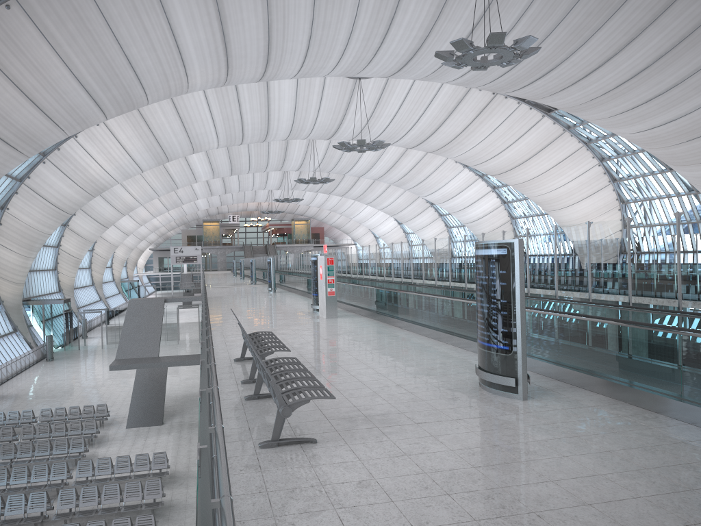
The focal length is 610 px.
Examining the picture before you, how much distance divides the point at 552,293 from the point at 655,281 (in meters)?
2.62

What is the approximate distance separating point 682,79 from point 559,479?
33.2 m

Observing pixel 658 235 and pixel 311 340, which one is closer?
pixel 658 235

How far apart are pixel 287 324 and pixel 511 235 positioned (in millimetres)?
6625

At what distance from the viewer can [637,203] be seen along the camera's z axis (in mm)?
49863

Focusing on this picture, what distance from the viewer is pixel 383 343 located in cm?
1210

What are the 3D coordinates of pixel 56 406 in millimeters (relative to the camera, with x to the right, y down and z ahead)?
(-14136, 6895, 29188)

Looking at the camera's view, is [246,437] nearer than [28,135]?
Yes

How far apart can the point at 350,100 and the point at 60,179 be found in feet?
68.7

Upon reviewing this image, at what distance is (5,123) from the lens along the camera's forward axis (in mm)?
25250

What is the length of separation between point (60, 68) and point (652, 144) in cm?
3327

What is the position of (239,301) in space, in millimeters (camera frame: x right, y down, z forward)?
(-4744, 1660, 26051)

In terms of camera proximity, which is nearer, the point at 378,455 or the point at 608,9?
the point at 378,455

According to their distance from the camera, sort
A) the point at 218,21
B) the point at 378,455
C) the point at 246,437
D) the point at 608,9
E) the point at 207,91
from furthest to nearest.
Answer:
1. the point at 207,91
2. the point at 608,9
3. the point at 218,21
4. the point at 246,437
5. the point at 378,455

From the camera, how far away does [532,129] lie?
47584 millimetres

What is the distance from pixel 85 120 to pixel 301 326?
19.0 metres

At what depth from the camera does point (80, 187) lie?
43263mm

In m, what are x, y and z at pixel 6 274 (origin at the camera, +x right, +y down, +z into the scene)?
(-24.25, 0.84, 42.79)

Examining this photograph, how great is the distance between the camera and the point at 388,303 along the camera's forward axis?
52.0 feet

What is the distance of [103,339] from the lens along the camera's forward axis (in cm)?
4904

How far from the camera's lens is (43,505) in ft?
53.0

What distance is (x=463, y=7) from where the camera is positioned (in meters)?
27.5

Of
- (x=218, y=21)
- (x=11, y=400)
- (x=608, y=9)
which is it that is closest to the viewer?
(x=218, y=21)
